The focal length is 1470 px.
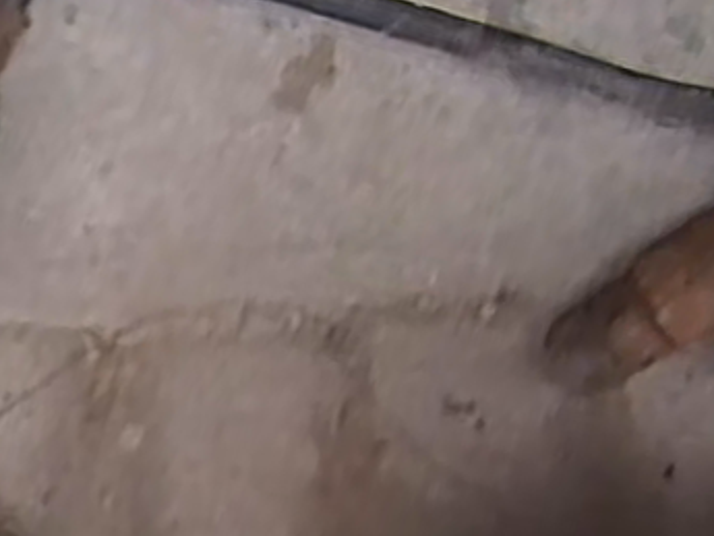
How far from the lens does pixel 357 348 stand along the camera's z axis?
593mm

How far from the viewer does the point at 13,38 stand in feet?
1.86

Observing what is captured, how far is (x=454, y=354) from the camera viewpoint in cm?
58.5

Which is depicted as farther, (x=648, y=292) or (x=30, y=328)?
(x=30, y=328)

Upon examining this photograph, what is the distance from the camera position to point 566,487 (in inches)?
22.86

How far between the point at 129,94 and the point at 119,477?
0.16m

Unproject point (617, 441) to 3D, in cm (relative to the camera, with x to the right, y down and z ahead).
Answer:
(10.3, 6.9, 57.6)

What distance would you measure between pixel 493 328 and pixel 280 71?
0.430 feet

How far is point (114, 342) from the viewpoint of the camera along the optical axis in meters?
0.61

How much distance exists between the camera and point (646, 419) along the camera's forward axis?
57.4cm

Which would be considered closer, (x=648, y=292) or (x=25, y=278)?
(x=648, y=292)

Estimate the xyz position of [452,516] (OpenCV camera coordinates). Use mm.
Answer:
(38, 99, 589)

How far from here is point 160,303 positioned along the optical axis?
1.980 feet

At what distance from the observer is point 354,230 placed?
1.911ft

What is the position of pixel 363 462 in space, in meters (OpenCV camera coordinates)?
(0.003, 0.078, 0.597)

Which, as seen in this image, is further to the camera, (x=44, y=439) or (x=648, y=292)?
(x=44, y=439)

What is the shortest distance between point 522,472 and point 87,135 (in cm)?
21.8

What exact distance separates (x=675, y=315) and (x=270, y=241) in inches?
6.49

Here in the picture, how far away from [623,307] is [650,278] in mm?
15

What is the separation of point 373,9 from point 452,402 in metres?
0.16

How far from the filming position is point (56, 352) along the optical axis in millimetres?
615
